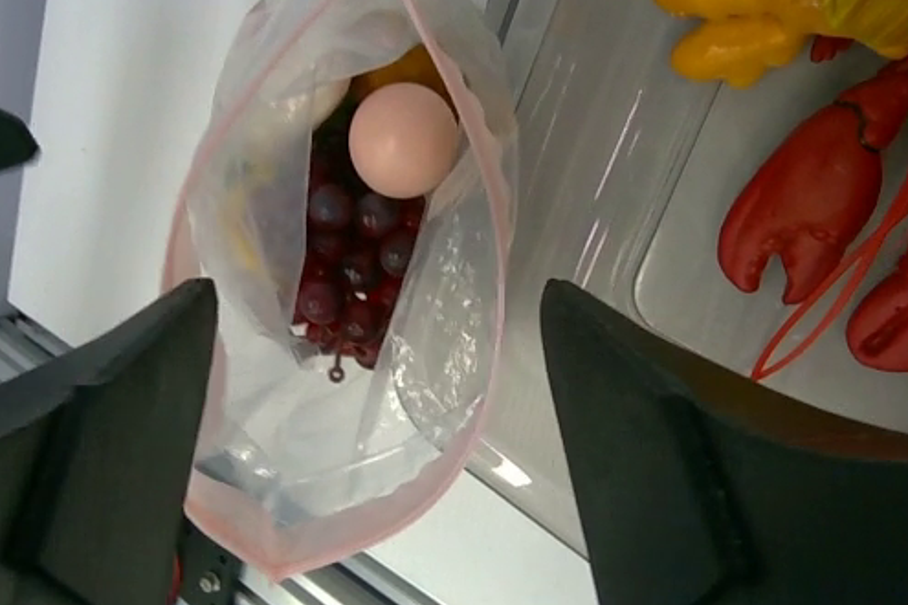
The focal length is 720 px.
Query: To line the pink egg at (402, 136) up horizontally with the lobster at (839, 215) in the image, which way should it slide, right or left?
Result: right
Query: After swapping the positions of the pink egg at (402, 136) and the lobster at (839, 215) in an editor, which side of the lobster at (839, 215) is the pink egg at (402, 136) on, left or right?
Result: right
